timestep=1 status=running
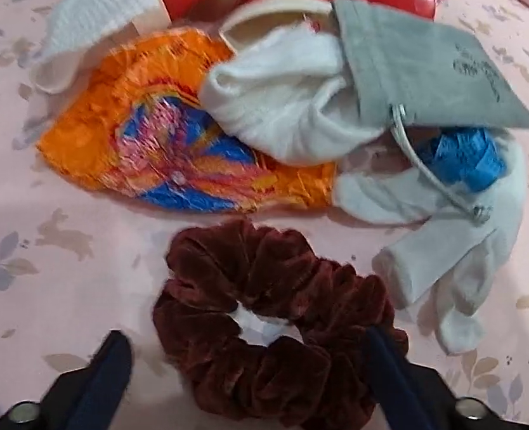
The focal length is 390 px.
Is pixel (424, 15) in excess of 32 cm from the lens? no
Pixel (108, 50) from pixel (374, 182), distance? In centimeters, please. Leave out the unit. 12.6
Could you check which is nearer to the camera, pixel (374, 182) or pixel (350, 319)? pixel (350, 319)
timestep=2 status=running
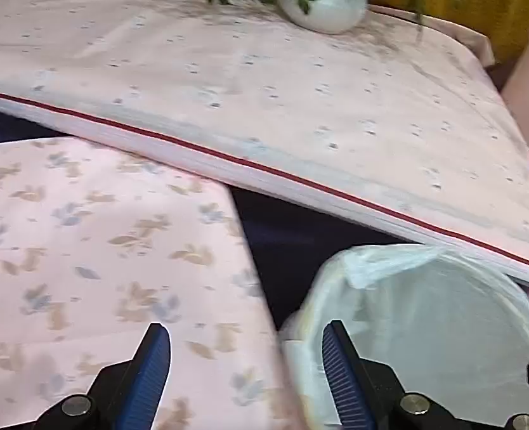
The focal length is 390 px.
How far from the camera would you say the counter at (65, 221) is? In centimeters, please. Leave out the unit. 29.6
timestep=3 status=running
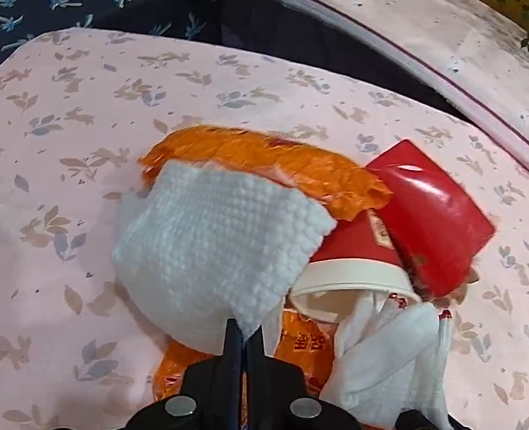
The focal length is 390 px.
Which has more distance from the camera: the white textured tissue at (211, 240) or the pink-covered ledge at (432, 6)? pink-covered ledge
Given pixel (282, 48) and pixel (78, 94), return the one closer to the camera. pixel (78, 94)
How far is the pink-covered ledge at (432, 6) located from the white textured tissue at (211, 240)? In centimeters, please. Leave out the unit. 68.0
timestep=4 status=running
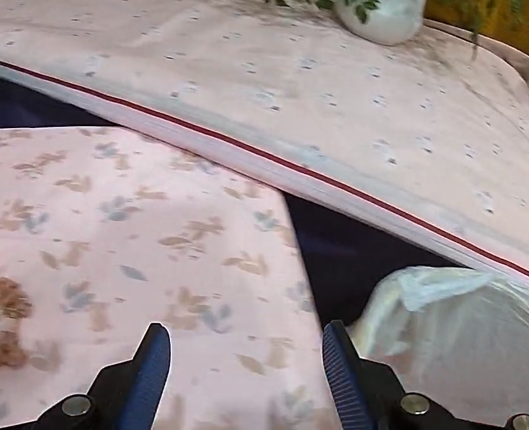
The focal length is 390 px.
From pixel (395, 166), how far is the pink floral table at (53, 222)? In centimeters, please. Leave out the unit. 31.0
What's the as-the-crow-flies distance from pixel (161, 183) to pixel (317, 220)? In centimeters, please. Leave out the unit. 15.3
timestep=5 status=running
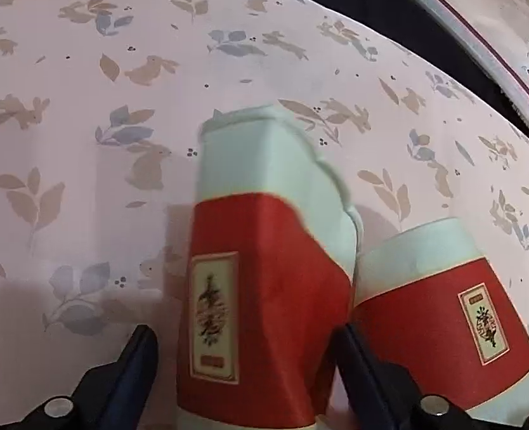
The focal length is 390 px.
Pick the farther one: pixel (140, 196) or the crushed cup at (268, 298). pixel (140, 196)
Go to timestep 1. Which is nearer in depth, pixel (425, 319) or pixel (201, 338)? pixel (201, 338)
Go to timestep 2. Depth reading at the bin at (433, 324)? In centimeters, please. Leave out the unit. 38.6
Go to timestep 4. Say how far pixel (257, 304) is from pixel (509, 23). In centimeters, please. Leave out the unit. 84.8
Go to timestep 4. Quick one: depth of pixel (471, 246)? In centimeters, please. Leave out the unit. 32.3
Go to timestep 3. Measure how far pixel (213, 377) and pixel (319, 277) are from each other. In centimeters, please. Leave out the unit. 11.4
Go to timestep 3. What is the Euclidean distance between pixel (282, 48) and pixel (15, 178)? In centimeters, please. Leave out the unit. 53.4
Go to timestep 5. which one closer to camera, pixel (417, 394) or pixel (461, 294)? pixel (417, 394)
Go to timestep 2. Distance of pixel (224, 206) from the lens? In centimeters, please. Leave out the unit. 35.0
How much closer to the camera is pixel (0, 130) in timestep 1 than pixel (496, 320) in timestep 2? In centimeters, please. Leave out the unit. 15.4
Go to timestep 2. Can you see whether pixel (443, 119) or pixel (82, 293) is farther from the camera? pixel (443, 119)
